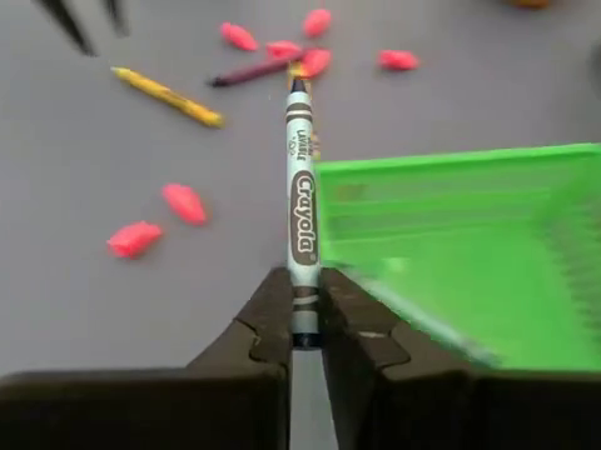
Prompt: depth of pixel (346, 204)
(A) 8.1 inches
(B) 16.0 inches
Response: A

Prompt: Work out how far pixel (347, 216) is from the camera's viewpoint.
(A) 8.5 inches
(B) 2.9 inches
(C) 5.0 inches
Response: A

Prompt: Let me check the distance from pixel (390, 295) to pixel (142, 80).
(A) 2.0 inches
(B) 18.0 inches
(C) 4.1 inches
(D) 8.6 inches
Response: D

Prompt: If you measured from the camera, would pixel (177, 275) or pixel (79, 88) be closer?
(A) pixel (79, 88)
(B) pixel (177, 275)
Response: B

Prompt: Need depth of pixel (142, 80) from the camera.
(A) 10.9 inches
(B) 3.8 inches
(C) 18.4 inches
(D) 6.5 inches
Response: A

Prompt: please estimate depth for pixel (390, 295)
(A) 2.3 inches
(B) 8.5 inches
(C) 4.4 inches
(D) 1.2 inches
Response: B

